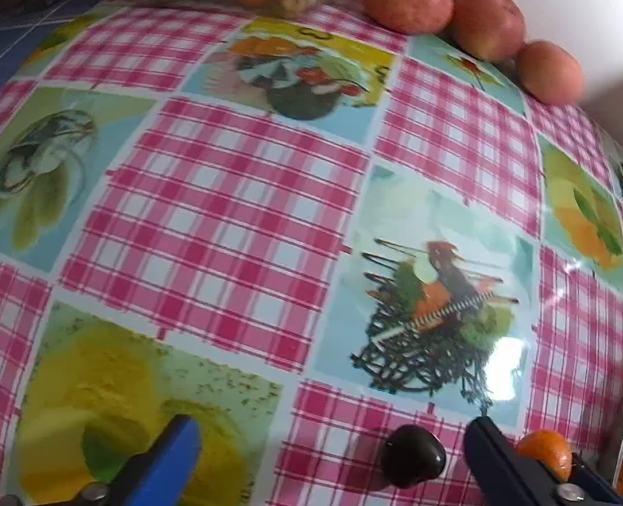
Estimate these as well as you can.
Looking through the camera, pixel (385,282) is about 6.4 in away.
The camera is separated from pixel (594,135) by 11.5 in.
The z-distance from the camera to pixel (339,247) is 6.5 in.
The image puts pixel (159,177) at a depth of 6.4 in.
